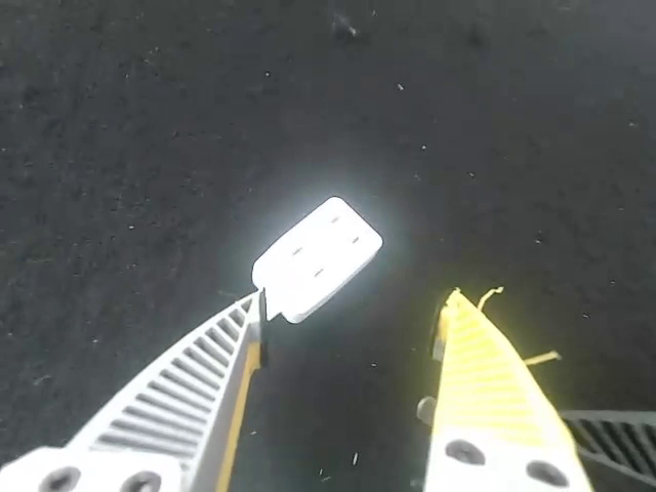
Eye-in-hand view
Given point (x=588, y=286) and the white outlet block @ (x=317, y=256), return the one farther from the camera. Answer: The farther one is point (x=588, y=286).
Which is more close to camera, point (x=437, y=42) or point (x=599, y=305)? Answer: That's point (x=599, y=305).
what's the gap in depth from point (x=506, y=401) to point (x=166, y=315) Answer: 4.0 inches behind.
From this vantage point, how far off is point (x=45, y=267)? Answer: Somewhere near 7.3 inches.
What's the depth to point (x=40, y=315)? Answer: Around 6.9 inches.
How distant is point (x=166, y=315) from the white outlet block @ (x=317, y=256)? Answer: I'd say 2.5 inches.
